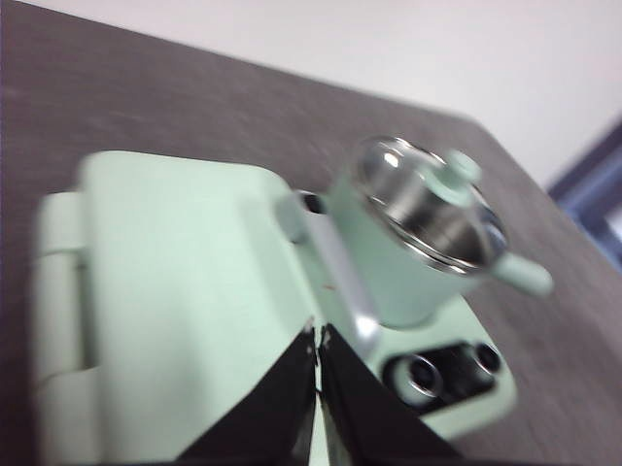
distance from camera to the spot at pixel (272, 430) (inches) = 2.9
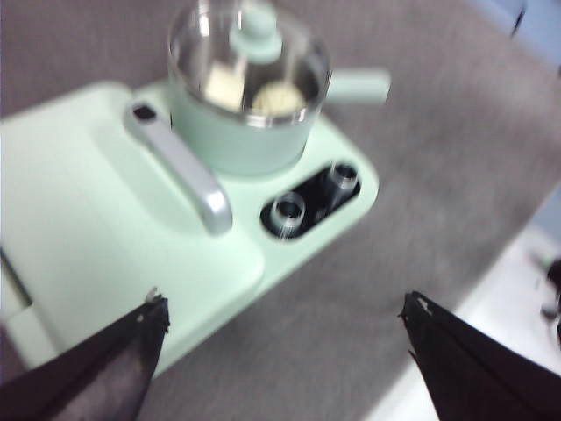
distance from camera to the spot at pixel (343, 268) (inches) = 17.9
